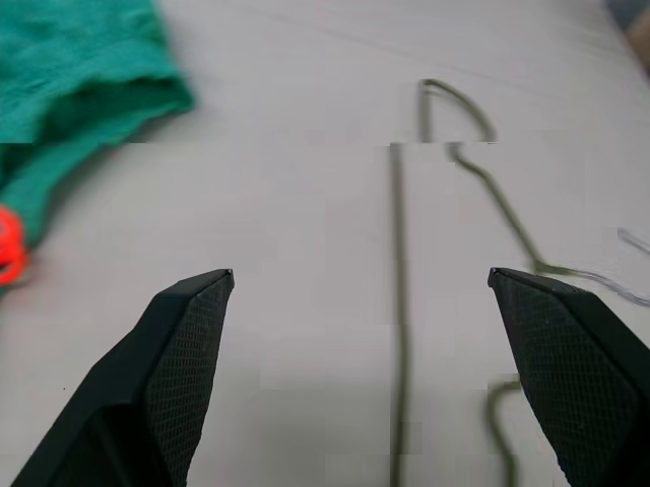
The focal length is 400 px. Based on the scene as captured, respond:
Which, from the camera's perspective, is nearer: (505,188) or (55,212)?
(55,212)

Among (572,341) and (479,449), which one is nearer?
(572,341)

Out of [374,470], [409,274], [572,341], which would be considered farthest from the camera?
[409,274]

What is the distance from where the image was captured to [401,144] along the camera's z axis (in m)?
0.253

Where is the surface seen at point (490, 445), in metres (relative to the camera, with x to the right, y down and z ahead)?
(0.062, 0.075, 0.148)

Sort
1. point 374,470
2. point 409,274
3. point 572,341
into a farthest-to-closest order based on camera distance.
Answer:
point 409,274 → point 374,470 → point 572,341

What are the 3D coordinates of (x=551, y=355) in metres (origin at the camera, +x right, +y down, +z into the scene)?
(0.044, 0.022, 0.077)

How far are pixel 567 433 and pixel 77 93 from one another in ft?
0.740

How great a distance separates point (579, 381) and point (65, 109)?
0.221 metres

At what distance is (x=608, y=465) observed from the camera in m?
0.062

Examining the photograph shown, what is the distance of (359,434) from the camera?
0.138 metres

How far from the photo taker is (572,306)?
7.3 centimetres

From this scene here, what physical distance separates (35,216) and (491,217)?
0.226 m

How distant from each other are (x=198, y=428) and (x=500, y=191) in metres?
0.227

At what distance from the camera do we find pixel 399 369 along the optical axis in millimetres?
161

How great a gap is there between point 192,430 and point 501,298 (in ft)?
0.254

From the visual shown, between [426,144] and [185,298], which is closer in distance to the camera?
[185,298]

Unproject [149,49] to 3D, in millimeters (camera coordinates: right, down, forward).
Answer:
(-95, -108, 220)

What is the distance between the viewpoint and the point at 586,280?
21.9 centimetres

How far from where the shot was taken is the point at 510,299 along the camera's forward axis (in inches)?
3.77

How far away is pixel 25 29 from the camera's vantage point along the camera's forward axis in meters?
0.203

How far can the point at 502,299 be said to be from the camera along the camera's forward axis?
10.1 cm

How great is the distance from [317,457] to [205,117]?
0.180 meters
